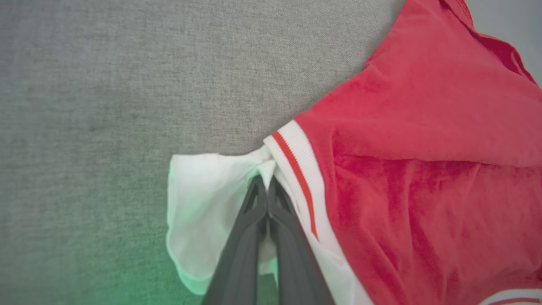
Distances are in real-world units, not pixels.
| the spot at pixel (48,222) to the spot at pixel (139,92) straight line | 0.069 metres |
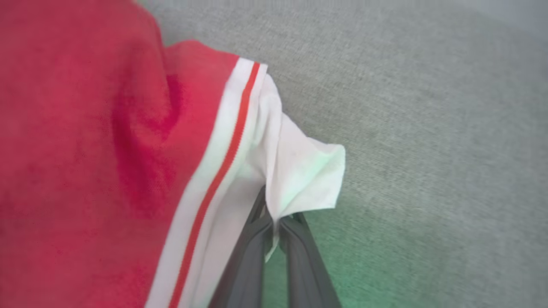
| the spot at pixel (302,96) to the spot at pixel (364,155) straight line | 0.045 metres |
